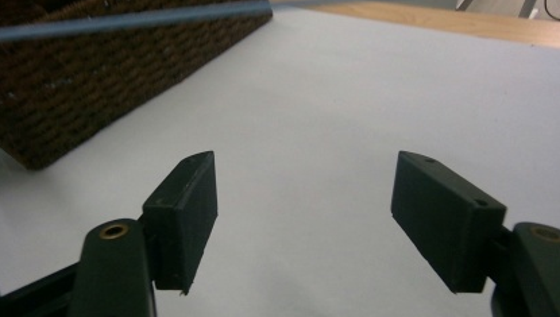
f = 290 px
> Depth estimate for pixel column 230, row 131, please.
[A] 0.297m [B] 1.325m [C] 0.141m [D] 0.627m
A
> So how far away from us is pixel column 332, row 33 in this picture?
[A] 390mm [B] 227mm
A
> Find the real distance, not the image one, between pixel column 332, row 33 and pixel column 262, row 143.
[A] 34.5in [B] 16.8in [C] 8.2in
C
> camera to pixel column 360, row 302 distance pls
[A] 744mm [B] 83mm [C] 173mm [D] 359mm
C
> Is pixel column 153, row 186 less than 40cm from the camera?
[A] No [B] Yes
B
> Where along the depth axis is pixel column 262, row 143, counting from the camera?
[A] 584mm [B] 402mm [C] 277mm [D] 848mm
C
